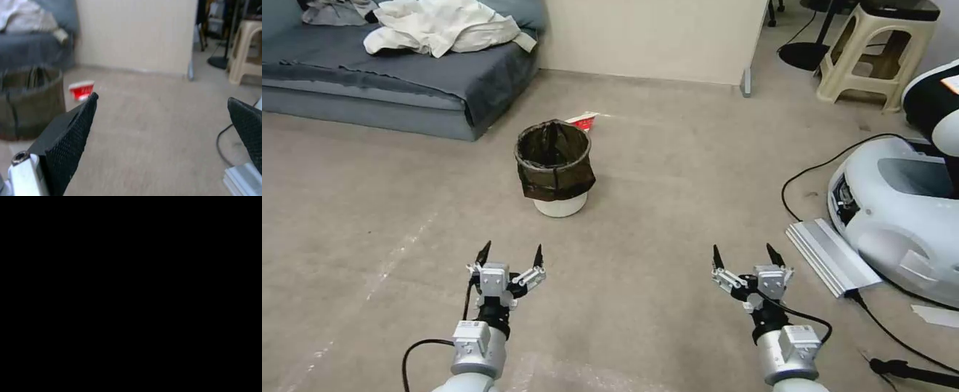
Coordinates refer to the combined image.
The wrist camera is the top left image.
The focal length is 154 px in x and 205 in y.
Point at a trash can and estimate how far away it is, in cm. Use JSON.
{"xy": [30, 102], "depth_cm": 51.8}
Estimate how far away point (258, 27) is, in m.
1.235
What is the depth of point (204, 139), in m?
0.799
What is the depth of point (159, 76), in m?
1.485
